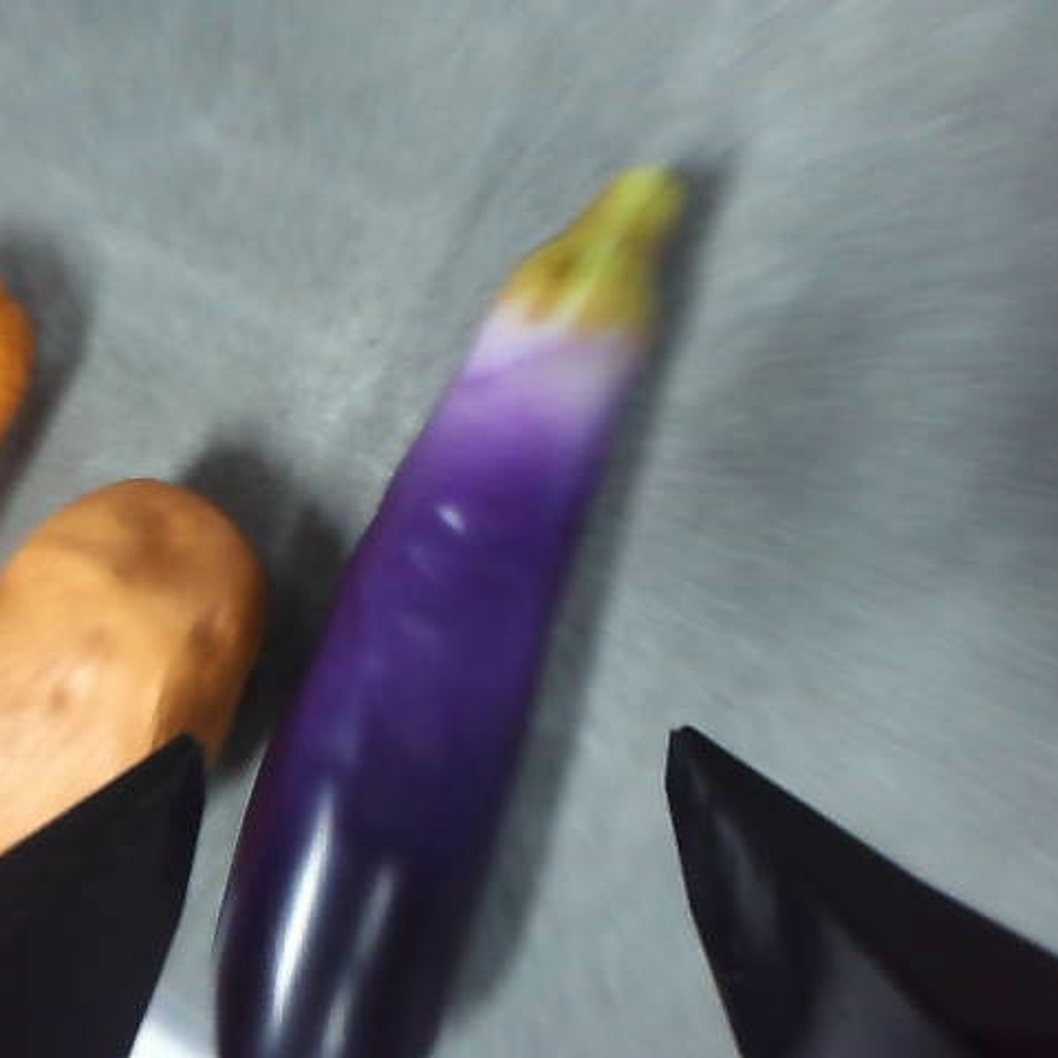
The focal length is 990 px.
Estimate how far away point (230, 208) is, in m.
0.23
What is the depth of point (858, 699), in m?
0.20
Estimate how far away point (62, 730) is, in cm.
19.2
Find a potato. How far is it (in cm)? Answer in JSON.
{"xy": [98, 664], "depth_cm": 19.2}
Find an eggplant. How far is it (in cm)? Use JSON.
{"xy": [439, 664], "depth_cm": 17.6}
